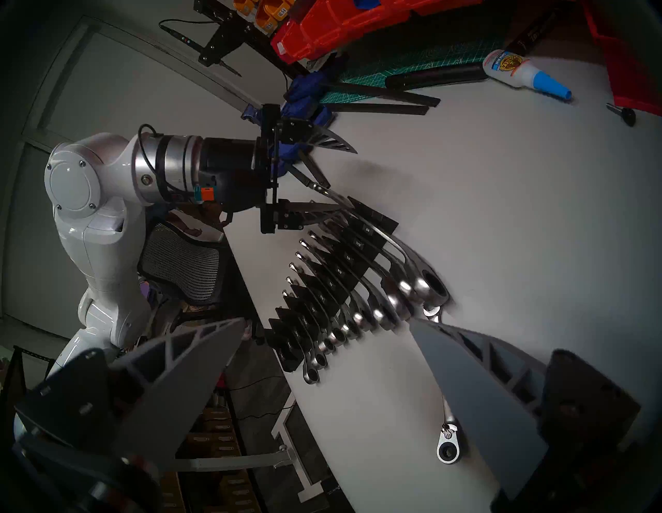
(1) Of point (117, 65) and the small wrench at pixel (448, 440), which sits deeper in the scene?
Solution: Probably point (117, 65).
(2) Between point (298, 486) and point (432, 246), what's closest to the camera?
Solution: Going with point (432, 246).
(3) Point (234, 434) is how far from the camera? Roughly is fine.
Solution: 1798 millimetres or so.
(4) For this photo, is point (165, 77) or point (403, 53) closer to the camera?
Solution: I'd say point (403, 53).
